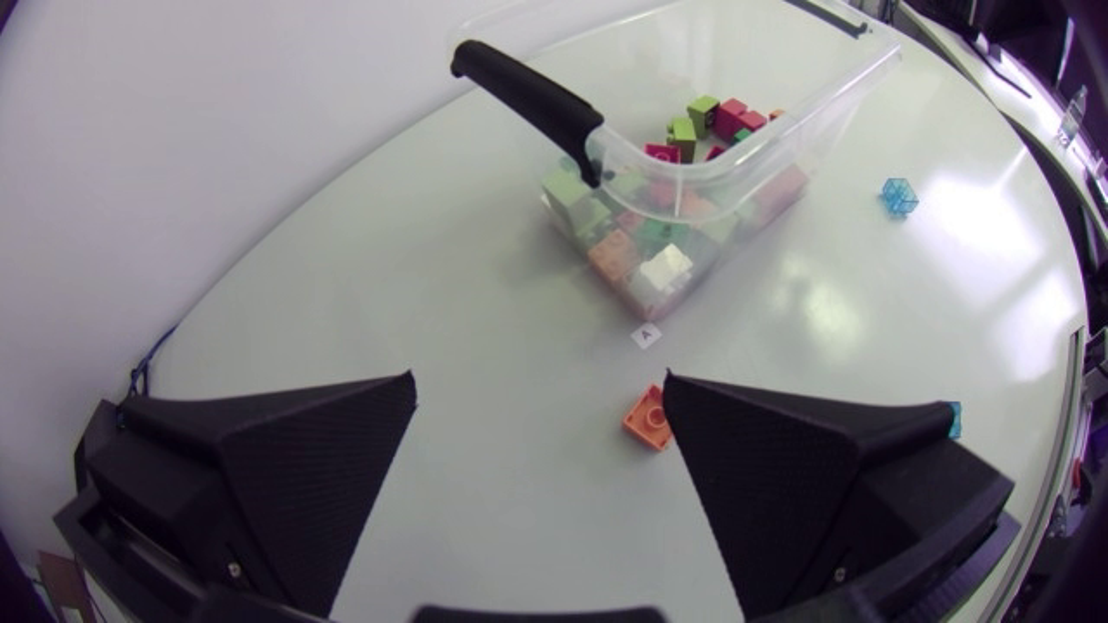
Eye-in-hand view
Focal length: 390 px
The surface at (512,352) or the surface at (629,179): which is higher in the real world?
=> surface at (629,179)
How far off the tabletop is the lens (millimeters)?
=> 267
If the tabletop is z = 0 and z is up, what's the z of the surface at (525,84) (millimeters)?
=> 182
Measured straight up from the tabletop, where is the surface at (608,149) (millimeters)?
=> 178
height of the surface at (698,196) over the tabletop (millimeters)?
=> 172
